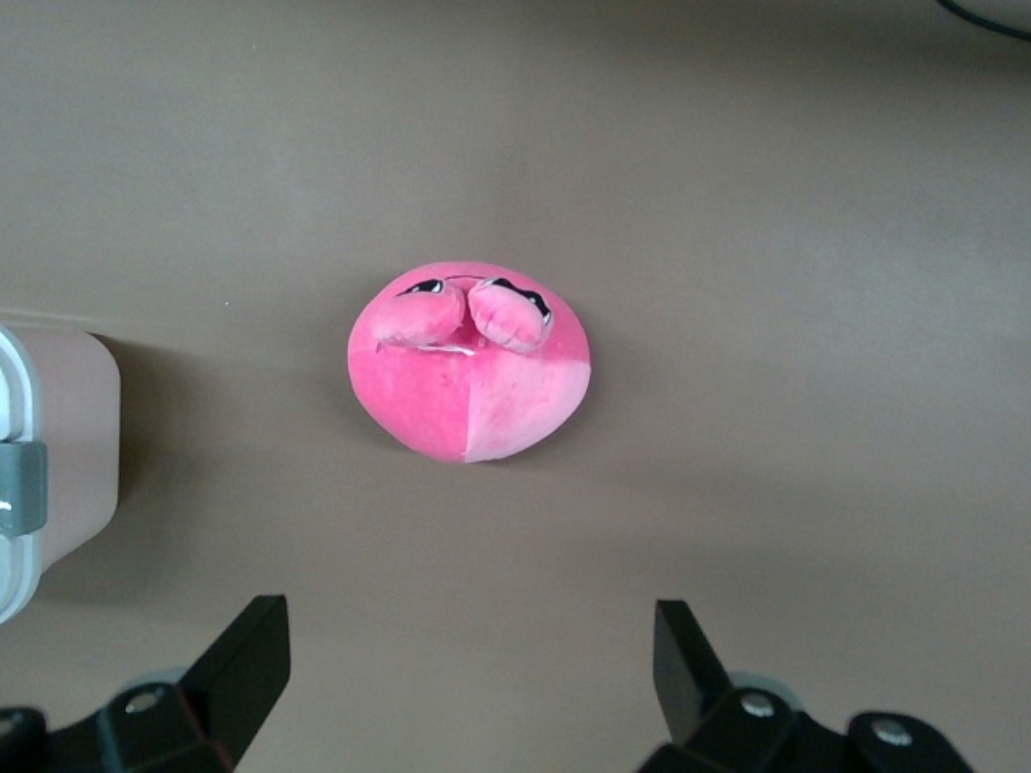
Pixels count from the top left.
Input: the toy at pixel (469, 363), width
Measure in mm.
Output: 184 millimeters
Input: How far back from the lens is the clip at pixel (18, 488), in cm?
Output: 40.1 centimeters
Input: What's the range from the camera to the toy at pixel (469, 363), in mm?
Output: 421 millimeters
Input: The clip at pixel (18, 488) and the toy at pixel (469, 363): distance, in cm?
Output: 30.4 centimeters
